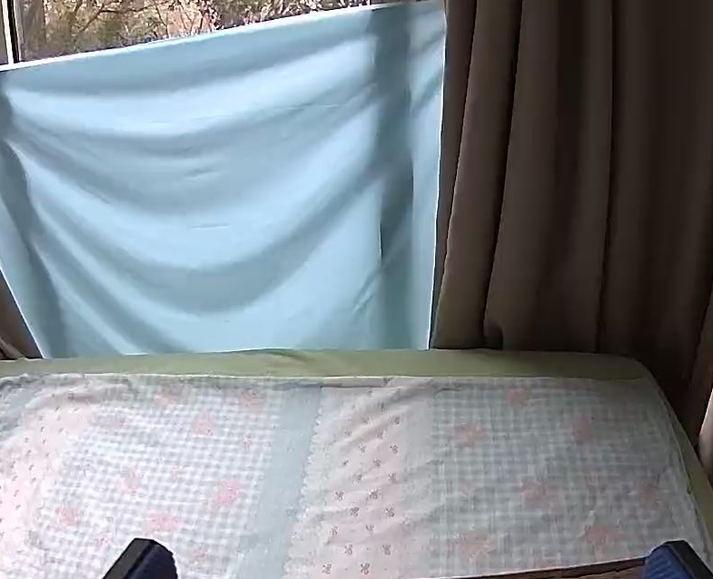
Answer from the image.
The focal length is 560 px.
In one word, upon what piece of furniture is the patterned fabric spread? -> Bed
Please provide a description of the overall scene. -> A patterned cover with checked and floral panels lies over a green layer in front of a window. A light blue cloth hangs across much of the window, with a dark brown curtain to its right and vegetation visible outside above the cloth. Two dark gripper tips appear at the bottom edge of the view.
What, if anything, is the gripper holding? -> The gripper does not appear to be holding anything.
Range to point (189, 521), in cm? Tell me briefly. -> Estimated at 71.4 cm.
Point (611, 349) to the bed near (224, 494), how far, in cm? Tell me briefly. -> Roughly 78.0 cm in a straight line.
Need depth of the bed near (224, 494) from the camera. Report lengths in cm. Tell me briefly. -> It's 75.5 cm away.
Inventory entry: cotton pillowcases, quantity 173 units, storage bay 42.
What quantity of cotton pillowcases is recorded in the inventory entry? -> 173 units
